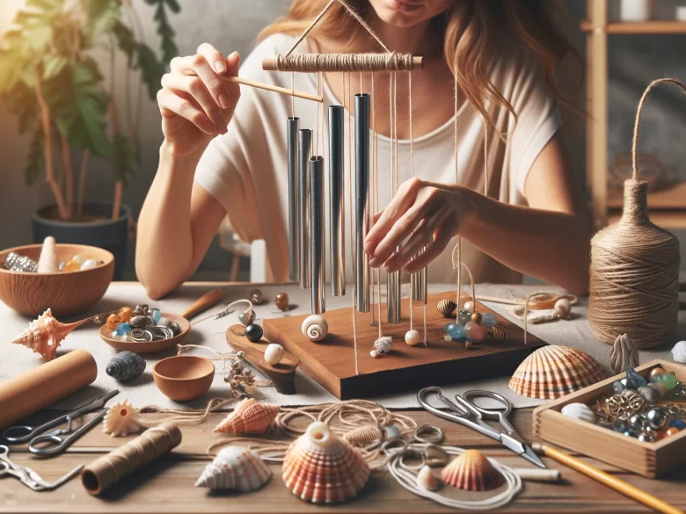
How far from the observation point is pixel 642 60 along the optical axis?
393cm

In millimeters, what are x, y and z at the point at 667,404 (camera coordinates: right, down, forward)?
(459, 209, 1276)

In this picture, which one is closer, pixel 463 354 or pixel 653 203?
pixel 463 354

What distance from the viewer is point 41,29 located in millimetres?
3173

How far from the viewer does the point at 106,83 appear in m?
3.96

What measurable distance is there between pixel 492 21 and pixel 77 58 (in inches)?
74.0

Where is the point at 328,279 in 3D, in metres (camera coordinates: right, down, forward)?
(-0.03, 0.05, 2.14)

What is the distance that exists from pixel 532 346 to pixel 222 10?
2895mm

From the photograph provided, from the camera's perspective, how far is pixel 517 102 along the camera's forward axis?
81.5 inches

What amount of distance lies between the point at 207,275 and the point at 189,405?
10.0ft

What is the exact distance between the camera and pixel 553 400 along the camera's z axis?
4.14 ft

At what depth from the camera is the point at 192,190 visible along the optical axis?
6.40 ft

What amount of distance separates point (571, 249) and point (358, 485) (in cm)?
89

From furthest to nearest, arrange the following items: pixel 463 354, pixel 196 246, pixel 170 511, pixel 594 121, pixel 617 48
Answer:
pixel 617 48 → pixel 594 121 → pixel 196 246 → pixel 463 354 → pixel 170 511

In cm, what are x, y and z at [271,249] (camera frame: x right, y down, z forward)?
(-18, -2, 229)

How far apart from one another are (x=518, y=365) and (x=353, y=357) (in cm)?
26

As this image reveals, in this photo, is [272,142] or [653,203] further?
[653,203]

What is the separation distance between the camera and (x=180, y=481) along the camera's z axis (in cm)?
110

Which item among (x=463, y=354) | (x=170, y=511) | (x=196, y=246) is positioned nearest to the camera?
(x=170, y=511)

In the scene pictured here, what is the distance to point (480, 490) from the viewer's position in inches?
41.9

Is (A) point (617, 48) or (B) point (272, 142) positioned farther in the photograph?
(A) point (617, 48)

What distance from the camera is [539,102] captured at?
204 cm

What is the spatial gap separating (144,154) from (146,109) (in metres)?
0.20
